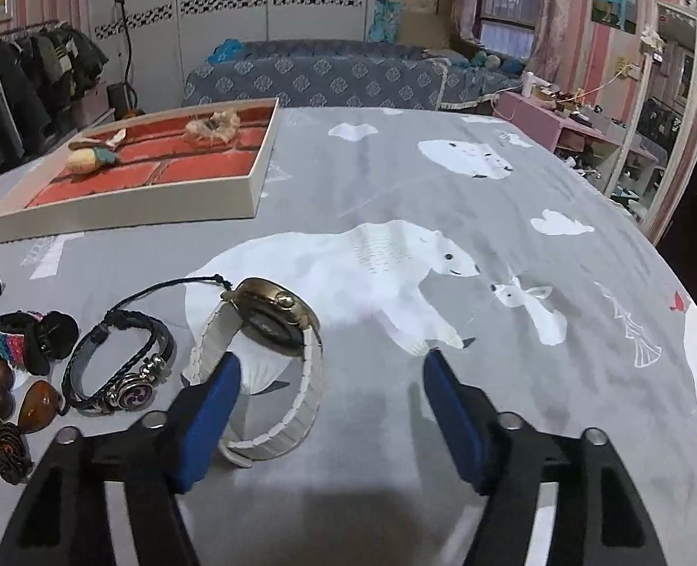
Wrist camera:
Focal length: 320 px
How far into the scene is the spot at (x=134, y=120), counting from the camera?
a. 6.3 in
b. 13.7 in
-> b
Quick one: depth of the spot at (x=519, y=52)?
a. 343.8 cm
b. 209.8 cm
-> b
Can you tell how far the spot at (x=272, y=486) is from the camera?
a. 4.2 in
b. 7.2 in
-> a
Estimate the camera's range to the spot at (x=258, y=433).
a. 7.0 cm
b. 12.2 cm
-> b
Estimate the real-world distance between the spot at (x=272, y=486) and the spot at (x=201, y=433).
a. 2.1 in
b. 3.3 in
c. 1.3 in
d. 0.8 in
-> a
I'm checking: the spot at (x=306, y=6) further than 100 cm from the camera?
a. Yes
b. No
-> a
